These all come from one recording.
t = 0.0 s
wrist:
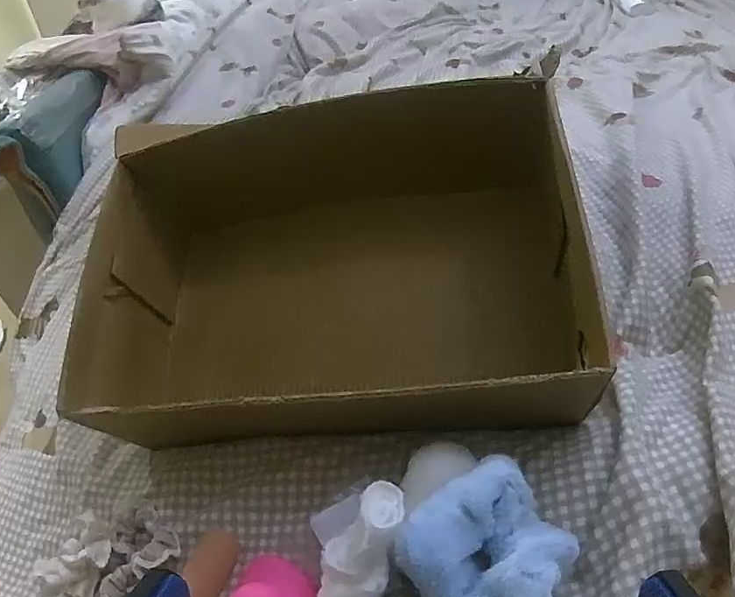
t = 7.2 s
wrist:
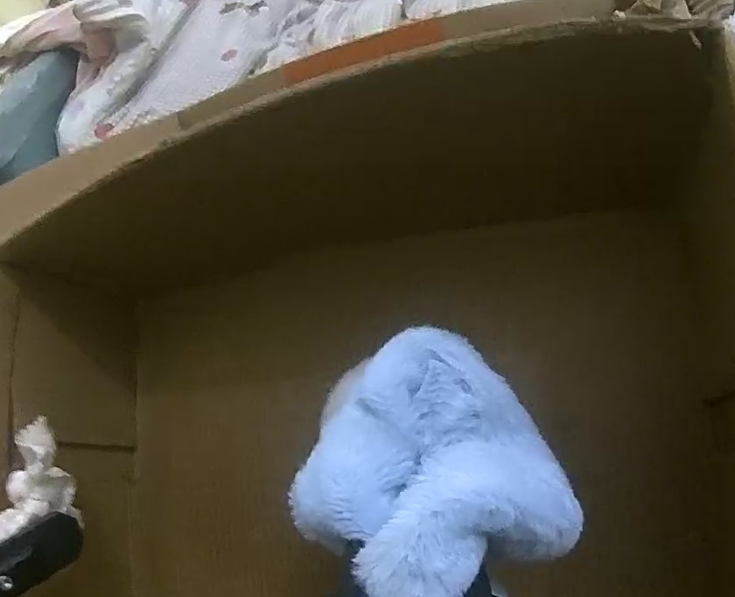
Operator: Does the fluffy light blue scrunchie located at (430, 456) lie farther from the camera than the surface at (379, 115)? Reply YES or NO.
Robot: NO
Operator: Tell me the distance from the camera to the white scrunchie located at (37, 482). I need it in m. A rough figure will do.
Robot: 0.16 m
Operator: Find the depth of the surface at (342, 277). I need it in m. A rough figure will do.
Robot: 0.24 m
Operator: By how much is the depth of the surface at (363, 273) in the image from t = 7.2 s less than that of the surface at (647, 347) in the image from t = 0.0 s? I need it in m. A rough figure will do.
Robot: 0.07 m
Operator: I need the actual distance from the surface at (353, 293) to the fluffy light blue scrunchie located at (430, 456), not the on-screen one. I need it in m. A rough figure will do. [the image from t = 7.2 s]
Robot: 0.13 m
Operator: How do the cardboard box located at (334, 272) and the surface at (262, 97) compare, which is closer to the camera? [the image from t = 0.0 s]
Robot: the cardboard box located at (334, 272)
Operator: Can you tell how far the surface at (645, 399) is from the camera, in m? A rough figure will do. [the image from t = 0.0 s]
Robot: 0.27 m
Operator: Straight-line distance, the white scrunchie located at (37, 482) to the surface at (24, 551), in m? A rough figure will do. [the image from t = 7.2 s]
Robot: 0.03 m
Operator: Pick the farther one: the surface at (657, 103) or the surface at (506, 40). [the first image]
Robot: the surface at (506, 40)
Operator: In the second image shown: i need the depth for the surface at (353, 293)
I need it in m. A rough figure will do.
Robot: 0.23 m
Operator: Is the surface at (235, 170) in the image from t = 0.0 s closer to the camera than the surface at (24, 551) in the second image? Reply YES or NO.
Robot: NO
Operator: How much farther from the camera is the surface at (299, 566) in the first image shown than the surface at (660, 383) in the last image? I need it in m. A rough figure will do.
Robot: 0.07 m
